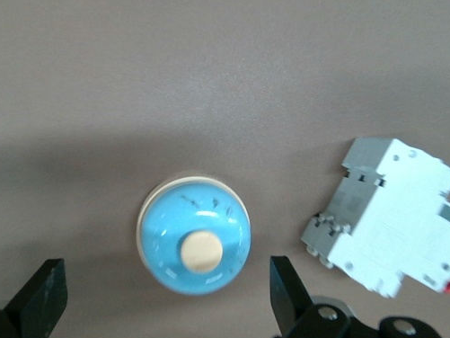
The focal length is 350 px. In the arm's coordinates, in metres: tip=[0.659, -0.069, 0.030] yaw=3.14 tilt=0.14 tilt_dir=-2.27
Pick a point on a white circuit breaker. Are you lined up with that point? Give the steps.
White circuit breaker: at (391, 217)
Going straight down, the gripper lands at: (167, 259)
Gap right in the image ≈ 0.118 m
Gap up in the image ≈ 0.015 m
Image right, in the arm's axes = (cos(yaw), sin(yaw)) = (cos(3.14), sin(3.14)) = (-1.000, 0.002)
Image up, in the arm's axes = (-sin(yaw), cos(yaw)) = (-0.002, -1.000)
Move = gap right × image right + gap up × image up = 0.118 × (-1.000, 0.002) + 0.015 × (-0.002, -1.000) = (-0.118, -0.015) m
Goal = tip + move = (0.659, -0.069) + (-0.118, -0.015) = (0.541, -0.084) m
Distance to move = √((-0.118)² + (-0.015)²) = 0.119 m
Lined up (within 0.02 m)? 0.119 ≥ 0.02, so no
